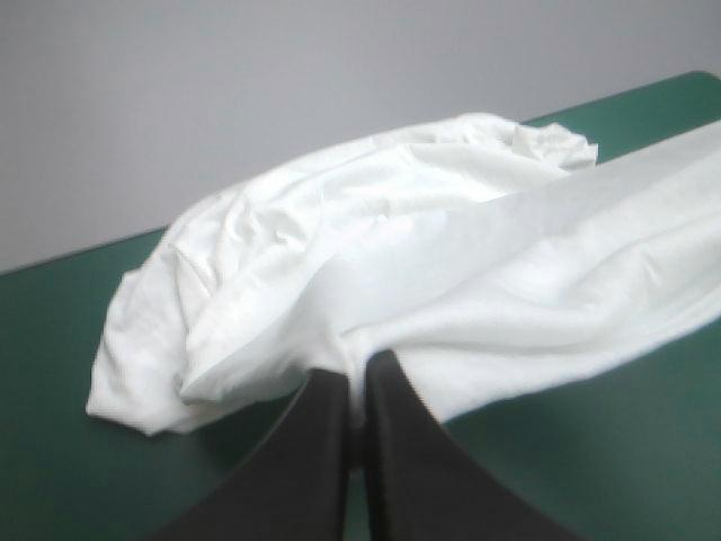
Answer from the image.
camera range to the spot at pixel 309,522 ... 0.061 m
the spot at pixel 466,466 distance to camera ... 0.075 m
nearer of the spot at pixel 27,94 and the spot at pixel 510,411 ... the spot at pixel 510,411
depth to the spot at pixel 270,503 ... 0.065 m
true distance the spot at pixel 510,411 to the spot at pixel 268,115 ... 0.376 m
distance between the spot at pixel 103,76 and the spot at pixel 270,503 ... 0.618 m
